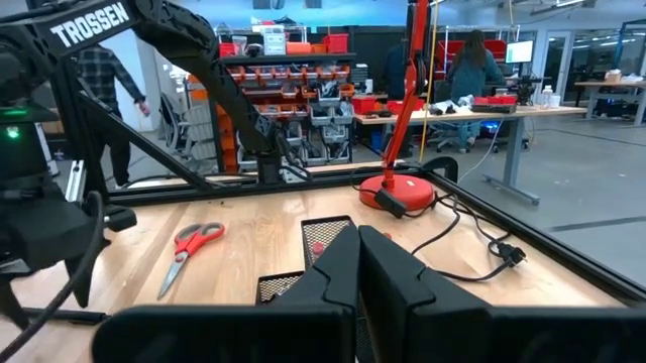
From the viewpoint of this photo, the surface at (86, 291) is 0.352 metres away.
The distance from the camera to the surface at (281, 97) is 2.377 metres.
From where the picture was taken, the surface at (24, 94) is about 0.291 metres away.
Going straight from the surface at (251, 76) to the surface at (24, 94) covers 2.153 metres.
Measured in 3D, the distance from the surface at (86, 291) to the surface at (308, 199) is 0.426 metres.
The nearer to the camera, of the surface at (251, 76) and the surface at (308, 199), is the surface at (308, 199).
